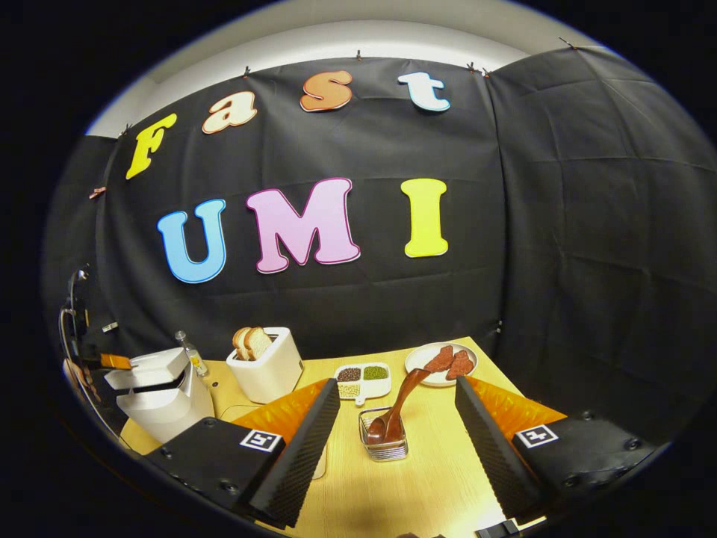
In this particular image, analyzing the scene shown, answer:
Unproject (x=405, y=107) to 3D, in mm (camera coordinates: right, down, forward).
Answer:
(155, -742, 753)

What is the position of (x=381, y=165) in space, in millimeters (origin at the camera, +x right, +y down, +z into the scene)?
(68, -408, 765)

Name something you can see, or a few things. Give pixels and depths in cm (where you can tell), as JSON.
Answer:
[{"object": "cream toaster", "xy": [263, 366], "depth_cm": 48.9}, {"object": "lid", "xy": [147, 368]}, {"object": "wooden table", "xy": [423, 478]}, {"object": "wooden spoon", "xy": [404, 392], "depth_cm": 34.1}, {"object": "clear chopstick holder", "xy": [386, 449]}]

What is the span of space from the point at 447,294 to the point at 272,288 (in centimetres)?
63.2

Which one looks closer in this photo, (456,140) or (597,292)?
(597,292)

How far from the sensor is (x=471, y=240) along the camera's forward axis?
0.82 meters

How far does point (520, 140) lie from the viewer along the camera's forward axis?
0.68m

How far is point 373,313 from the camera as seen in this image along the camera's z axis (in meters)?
0.83

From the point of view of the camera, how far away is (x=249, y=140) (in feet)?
2.25

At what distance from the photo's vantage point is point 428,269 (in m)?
0.83

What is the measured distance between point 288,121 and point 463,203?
2.455 ft

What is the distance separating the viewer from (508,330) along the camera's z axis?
2.849ft

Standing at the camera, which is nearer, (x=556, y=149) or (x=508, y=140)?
(x=556, y=149)

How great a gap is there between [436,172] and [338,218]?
40.2cm

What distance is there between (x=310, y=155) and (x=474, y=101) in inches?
32.72

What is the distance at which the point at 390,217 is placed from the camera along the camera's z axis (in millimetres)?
789

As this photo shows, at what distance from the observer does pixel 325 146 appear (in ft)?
2.43
